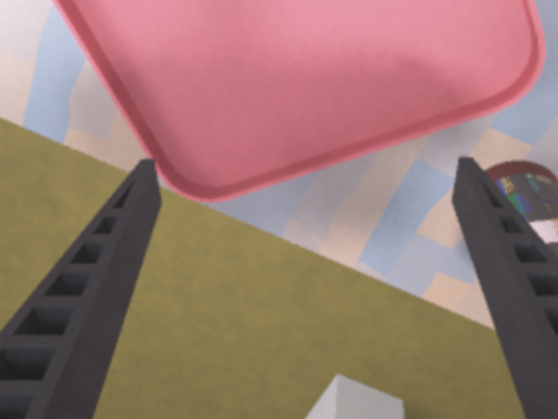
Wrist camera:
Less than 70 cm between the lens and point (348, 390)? Nope.
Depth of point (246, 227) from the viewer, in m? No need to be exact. Depth: 1.23 m.
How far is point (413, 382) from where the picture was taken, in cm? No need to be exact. 143 cm or so.
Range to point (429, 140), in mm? Estimated at 305 mm.
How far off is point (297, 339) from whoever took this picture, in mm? Roughly 1406 mm from the viewpoint.
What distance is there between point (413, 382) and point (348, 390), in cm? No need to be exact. About 16 cm, straight-line.
